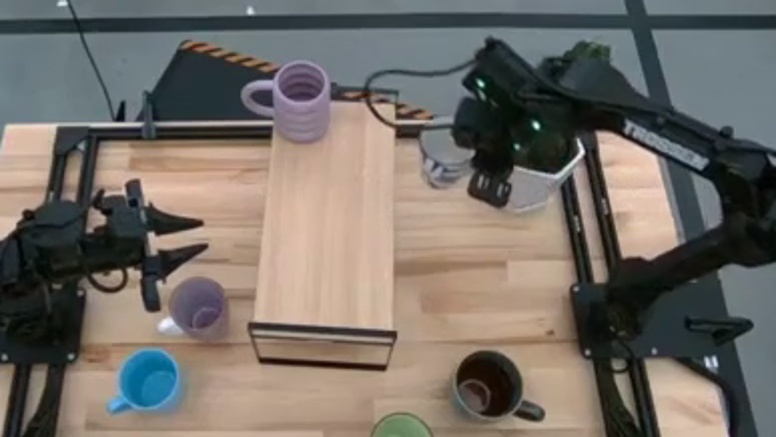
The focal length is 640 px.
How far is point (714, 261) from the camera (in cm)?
76.1
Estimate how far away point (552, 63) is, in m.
0.76
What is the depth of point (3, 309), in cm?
87.8
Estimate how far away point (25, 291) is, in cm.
82.3
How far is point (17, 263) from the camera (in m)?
0.81
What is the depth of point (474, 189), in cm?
84.1
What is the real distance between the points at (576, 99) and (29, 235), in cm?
64.8
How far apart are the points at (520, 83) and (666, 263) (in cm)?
30.9
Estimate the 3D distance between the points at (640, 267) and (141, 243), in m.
0.69
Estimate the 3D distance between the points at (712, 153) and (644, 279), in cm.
26.9
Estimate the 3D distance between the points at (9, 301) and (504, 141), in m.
0.71
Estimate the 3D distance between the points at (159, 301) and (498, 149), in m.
0.49
